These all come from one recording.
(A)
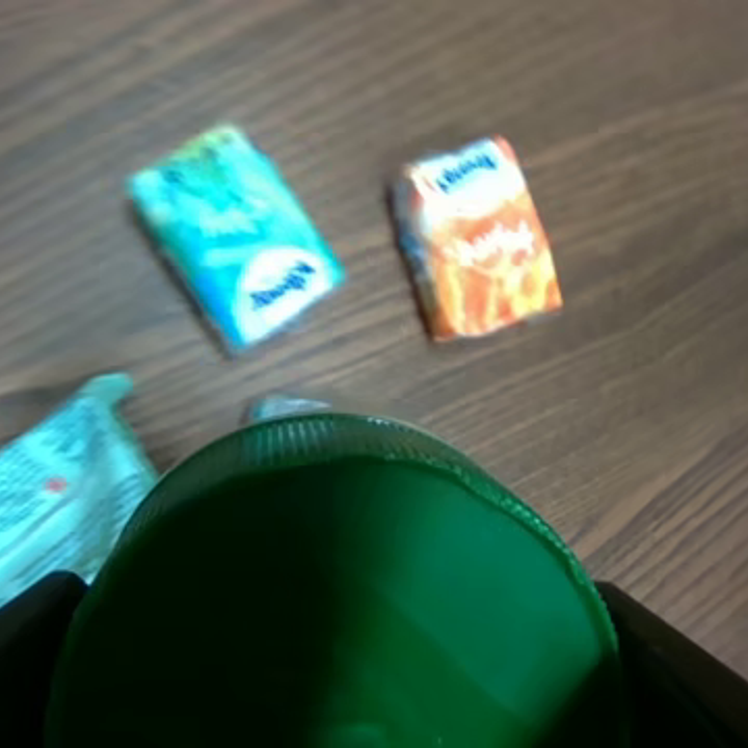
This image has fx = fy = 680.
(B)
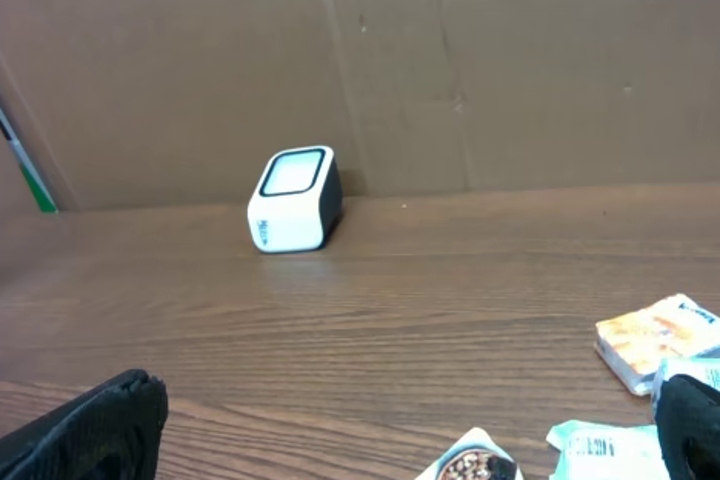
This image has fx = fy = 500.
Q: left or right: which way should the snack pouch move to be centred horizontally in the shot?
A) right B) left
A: B) left
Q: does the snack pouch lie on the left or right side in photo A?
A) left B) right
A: A) left
